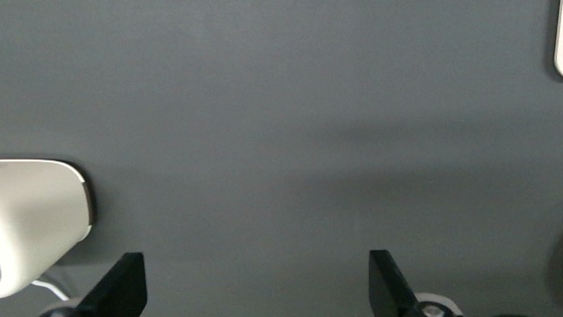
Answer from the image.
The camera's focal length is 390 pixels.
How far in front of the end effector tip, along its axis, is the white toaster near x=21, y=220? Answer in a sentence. Measured along the approach axis, the fingertips are short of the white toaster near x=21, y=220 by 27.3 cm.
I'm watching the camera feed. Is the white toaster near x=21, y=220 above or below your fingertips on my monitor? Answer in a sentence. The white toaster near x=21, y=220 appears above the fingertips in the picture.
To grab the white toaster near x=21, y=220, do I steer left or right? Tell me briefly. The white toaster near x=21, y=220 lies to the gripper's left.
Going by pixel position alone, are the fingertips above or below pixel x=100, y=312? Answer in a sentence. In the picture, the fingertips are above pixel x=100, y=312.
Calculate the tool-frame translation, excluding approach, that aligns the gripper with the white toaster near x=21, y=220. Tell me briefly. Move the gripper 29.4 cm left and 6.6 cm down.
